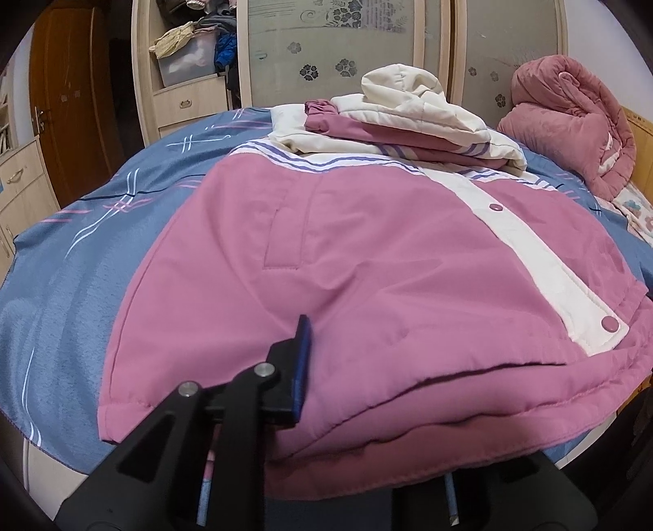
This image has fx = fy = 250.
Q1. How far into the scene is the pink jacket @ (367,266), counting from the camera?
Options: 8.9 cm | 15.1 cm
A1. 15.1 cm

Q2. Between the cream placket @ (543,262) and the wardrobe @ (351,53), which is at greater depth?
Options: the cream placket | the wardrobe
A2. the wardrobe

Q3. Nearer to camera: point (507,126), or point (287,388)?
Options: point (507,126) | point (287,388)
A3. point (287,388)

Q4. I'm trying to tell which is farther from the camera, point (463,190) or point (470,373).
Options: point (470,373) | point (463,190)
A4. point (463,190)

Q5. Find the distance between the wardrobe @ (351,53) and the cream placket @ (543,262).
Options: 76.2 cm | 50.0 cm | 116.1 cm
A5. 116.1 cm

Q6. Find the depth of point (253,400).
Options: 3.1 cm | 6.4 cm
A6. 6.4 cm

Q7. If you measured straight from the pink jacket @ (367,266) to point (516,297) with a ruler, what would you get?
Options: 9.2 cm | 18.8 cm | 38.3 cm
A7. 9.2 cm

